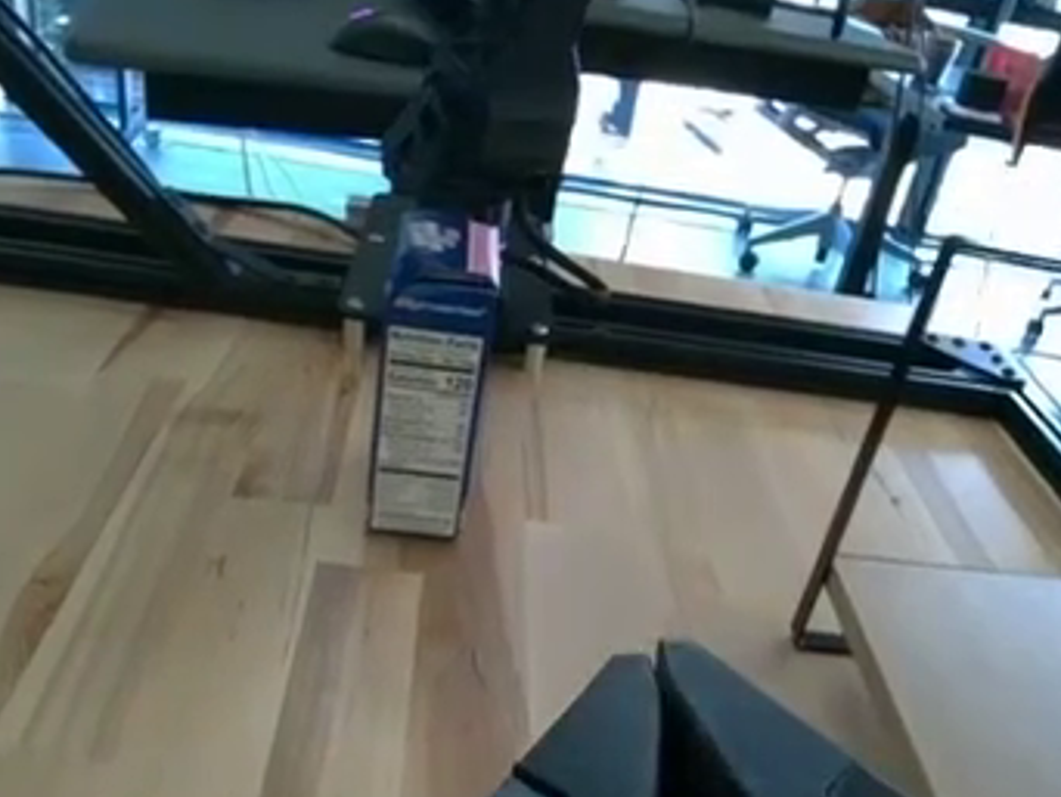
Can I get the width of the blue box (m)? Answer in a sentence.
I'd put it at 0.039 metres.
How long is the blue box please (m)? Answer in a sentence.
I'd say 0.138 metres.
